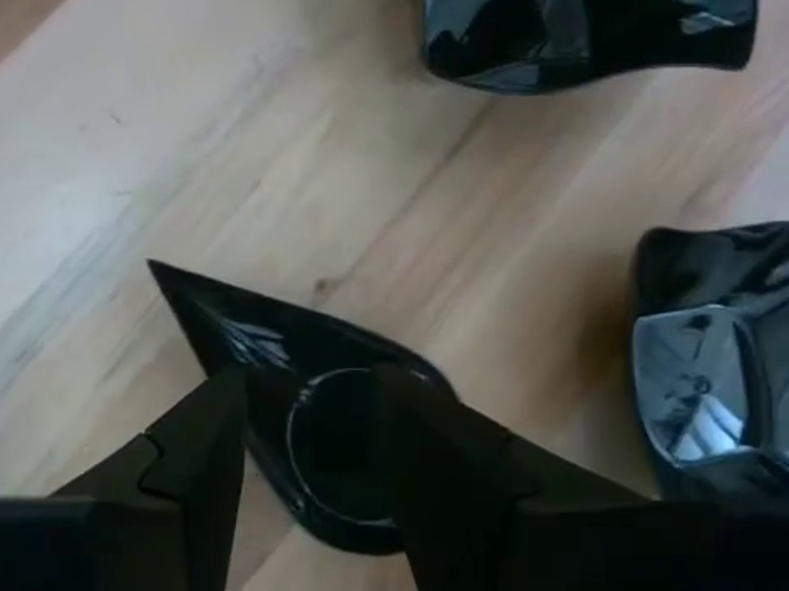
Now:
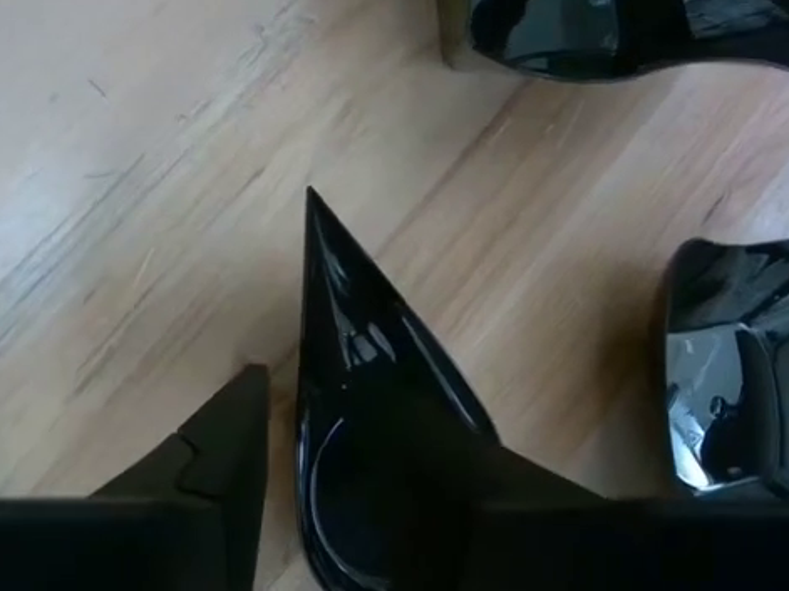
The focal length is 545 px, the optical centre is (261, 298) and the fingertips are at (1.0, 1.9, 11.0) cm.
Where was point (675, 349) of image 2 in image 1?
[646, 331]
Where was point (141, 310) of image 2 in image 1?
[157, 308]
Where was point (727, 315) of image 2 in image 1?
[703, 298]
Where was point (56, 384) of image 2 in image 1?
[88, 371]
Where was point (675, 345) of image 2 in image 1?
[646, 327]
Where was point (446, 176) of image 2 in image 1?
[428, 179]
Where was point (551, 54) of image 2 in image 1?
[513, 67]
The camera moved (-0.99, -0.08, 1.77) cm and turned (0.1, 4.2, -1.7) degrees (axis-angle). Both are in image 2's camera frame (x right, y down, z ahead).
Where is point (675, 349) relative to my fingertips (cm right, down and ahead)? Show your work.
In image 1: (646, 331)
Lens distortion: small
With the camera's turn undone = (646, 331) rotated by (-0.1, -4.2, 1.7) degrees = (588, 341)
Shift in x = 588 - 675 = -87 px
Pixels from centre = 588 - 261 = 327 px
Depth = (focal length * move right - pixels from centre * move ahead) / shift = (545 * (-0.99) - 327 * 1.77) / (-87) = (-539.55 - 578.79) / (-87) = -1118.34 / (-87) = 12.9 cm
Right of the camera ~ 10.0 cm
Down from the camera ~ 1.2 cm
From the fingertips = (right, down, depth) - fingertips = (10.0, 1.2, 12.9) - (1.0, 1.9, 11.0) = (9.0, -0.7, 1.9) cm
Would the fingertips close on that exact spot? no
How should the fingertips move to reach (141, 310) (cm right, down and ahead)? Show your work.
In image 1: (157, 308)
Lens distortion: small
With the camera's turn undone = (157, 308) rotated by (-0.1, -4.2, 1.7) degrees = (115, 305)
Shift in x = 115 - 141 = -26 px
Pixels from centre = 115 - 261 = -146 px
Depth = (focal length * move right - pixels from centre * move ahead) / shift = (545 * (-0.99) - (-146) * 1.77) / (-26) = (-539.55 - (-258.42)) / (-26) = -281.13 / (-26) = 10.8 cm
Right of the camera = (x - centre x) * depth / focal length = (141 - 261) * 10.8 / 545 = -2.4 cm
Down from the camera = (y - centre y) * depth / focal length = (310 - 298) * 10.8 / 545 = 0.2 cm
From the fingertips = (right, down, depth) - fingertips = (-2.4, 0.2, 10.8) - (1.0, 1.9, 11.0) = (-3.4, -1.7, -0.2) cm
Would the fingertips close on that exact spot? maybe
